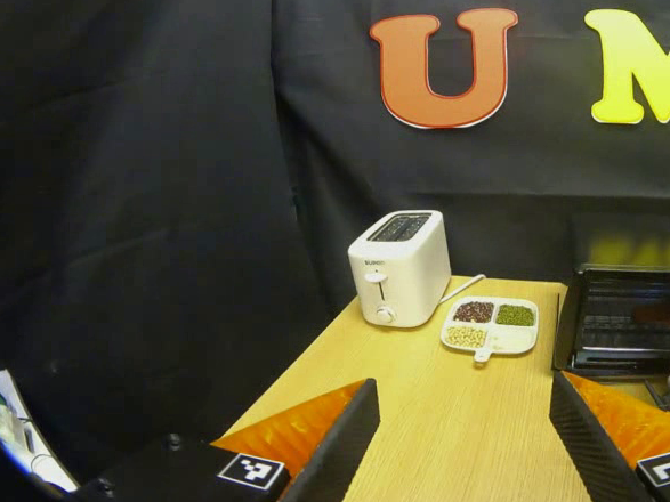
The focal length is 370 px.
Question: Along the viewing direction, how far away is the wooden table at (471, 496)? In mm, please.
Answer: Depth: 300 mm.

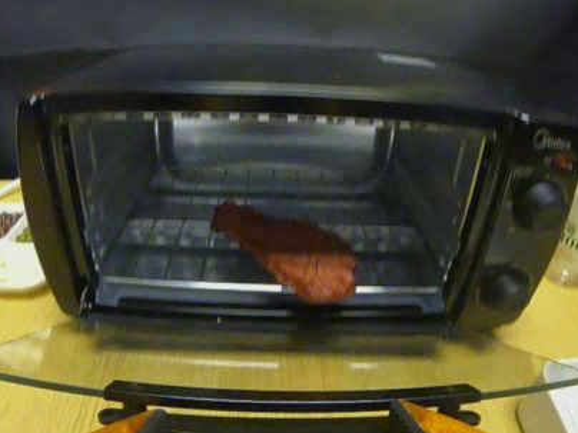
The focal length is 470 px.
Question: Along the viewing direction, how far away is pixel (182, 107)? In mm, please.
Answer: Depth: 235 mm.

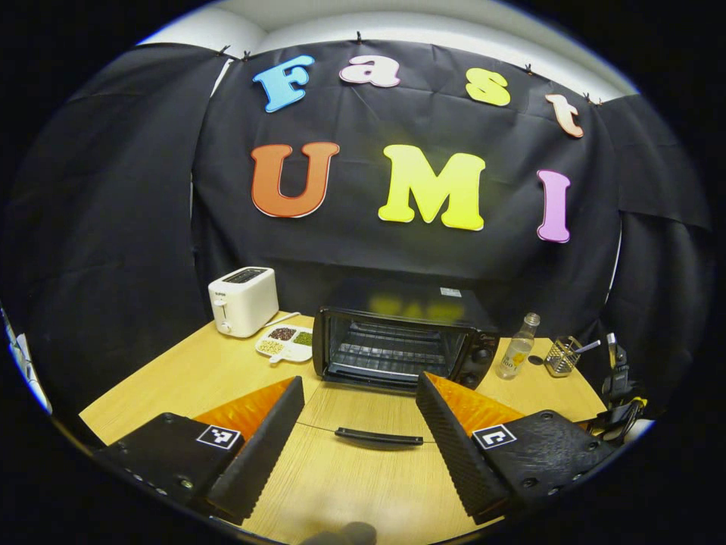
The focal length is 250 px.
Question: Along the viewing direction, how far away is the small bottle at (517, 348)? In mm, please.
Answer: Depth: 457 mm.

